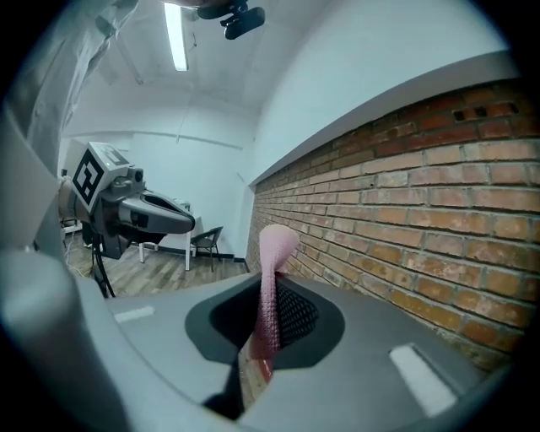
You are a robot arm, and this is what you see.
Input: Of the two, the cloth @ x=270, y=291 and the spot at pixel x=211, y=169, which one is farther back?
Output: The spot at pixel x=211, y=169.
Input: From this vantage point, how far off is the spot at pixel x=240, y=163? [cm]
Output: 221.8 cm.
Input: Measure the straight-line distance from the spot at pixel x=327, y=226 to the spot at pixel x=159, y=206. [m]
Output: 0.614 m.
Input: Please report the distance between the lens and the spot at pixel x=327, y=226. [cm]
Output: 57.5 cm.
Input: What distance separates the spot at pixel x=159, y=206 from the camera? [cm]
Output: 15.4 cm.
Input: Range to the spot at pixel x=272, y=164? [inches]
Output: 41.1 in.
